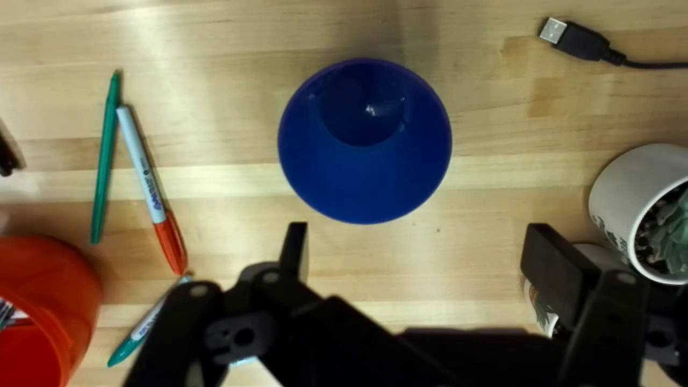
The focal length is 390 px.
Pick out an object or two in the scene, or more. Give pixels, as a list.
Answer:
- cup (365, 177)
- USB cable (583, 42)

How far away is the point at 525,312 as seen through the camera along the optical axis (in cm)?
34.2

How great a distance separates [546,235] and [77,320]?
322mm

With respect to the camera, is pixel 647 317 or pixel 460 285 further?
pixel 460 285

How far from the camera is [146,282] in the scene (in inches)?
13.56

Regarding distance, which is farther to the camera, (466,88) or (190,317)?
(466,88)

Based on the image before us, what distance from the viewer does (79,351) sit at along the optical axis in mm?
300

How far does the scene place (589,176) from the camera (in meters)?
0.286

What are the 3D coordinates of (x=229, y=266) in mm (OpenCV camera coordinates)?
(-98, 61, 334)

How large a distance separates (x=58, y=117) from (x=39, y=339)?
0.679 ft

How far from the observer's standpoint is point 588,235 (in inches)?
12.08

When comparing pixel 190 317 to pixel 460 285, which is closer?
pixel 190 317

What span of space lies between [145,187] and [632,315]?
298 mm

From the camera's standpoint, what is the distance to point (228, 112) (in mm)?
276

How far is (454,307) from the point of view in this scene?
0.343 metres

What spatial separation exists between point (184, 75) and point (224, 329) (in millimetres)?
212

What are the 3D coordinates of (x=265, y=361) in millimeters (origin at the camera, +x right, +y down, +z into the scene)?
(-23, 48, 114)

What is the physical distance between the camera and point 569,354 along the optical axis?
7.7 cm
